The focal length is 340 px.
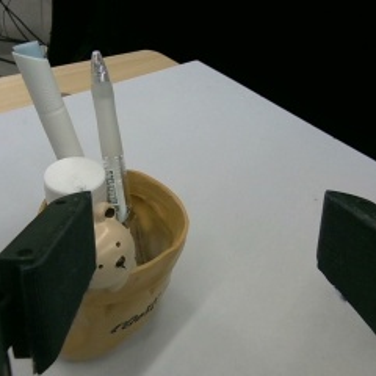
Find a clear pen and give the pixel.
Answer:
(108, 131)

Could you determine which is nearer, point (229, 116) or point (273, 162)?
point (273, 162)

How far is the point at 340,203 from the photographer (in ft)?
0.299

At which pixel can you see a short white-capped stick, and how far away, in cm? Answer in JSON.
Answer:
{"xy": [74, 179], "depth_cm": 13.9}

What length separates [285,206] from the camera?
1.117 feet

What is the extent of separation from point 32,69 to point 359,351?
26.7cm

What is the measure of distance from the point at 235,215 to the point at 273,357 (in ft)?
0.412

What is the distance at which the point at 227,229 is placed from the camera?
0.295m

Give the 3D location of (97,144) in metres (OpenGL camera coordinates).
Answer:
(-0.089, 0.043, -0.335)

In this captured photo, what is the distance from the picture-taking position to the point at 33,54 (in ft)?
0.459

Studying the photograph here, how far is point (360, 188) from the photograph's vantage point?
1.307 ft

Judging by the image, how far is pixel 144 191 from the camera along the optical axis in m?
0.200

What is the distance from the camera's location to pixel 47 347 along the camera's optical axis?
67 millimetres

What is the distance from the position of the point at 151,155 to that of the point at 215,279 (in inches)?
5.83

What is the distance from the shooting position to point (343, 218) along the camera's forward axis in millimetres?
90

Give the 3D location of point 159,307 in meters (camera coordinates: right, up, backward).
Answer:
(-0.019, -0.080, -0.225)

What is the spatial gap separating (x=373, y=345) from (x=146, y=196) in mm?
198

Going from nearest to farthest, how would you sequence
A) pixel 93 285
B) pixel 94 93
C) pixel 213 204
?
pixel 93 285
pixel 94 93
pixel 213 204

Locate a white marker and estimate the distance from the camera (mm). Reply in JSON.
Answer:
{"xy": [47, 100], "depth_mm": 147}

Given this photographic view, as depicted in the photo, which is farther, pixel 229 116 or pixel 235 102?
pixel 235 102
